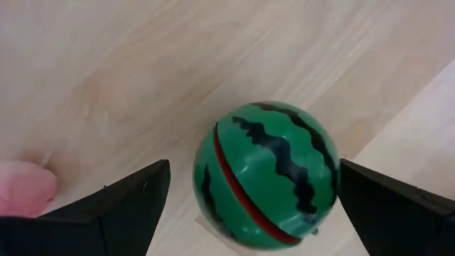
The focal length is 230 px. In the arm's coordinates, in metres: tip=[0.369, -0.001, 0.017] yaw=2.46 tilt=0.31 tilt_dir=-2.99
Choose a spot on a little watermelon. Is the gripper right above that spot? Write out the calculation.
Little watermelon: at (266, 174)
Where the gripper would land: (250, 168)
Offset right in the picture ≈ -0.004 m
Offset up in the picture ≈ 0.006 m, ignoring height (the point only appears below the landing spot because of the viewpoint)
Picture right, in the arm's axes = (cos(yaw), sin(yaw)) = (cos(2.46), sin(2.46)) = (-0.777, 0.630)
Picture up, in the arm's axes = (-sin(yaw), cos(yaw)) = (-0.630, -0.777)
Move = offset right × picture right + offset up × picture up = -0.004 × (-0.777, 0.630) + 0.006 × (-0.630, -0.777) = (-0.001, -0.007) m
Goal = tip + move = (0.369, -0.001) + (-0.001, -0.007) = (0.368, -0.008) m
Distance to move = √((-0.001)² + (-0.007)²) = 0.007 m
Lined up (within 0.02 m)? 0.007 < 0.02, so yes
